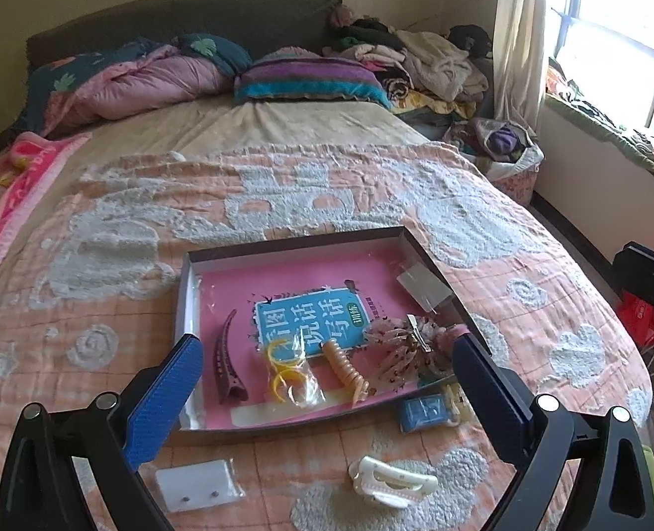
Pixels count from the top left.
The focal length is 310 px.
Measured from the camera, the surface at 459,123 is 60 inches away.
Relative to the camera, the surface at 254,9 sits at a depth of 52 inches.
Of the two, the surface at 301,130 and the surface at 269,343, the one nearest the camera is the surface at 269,343.
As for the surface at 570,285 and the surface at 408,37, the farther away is the surface at 408,37.
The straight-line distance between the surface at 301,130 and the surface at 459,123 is 47 inches.
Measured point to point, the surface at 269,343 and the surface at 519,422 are 10 inches apart.
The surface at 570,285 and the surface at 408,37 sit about 72 inches from each other.
